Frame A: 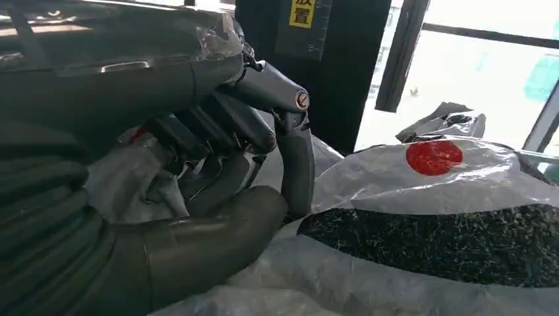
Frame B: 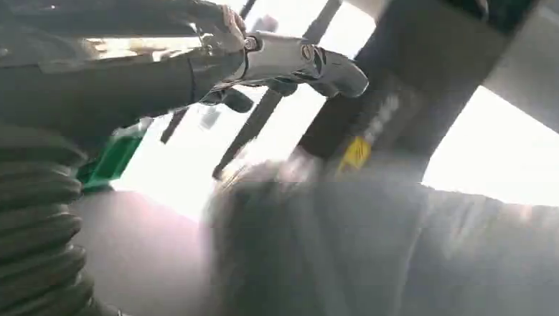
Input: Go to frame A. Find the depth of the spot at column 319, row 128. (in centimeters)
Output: 33.4
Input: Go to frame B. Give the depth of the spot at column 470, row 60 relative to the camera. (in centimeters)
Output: 36.5
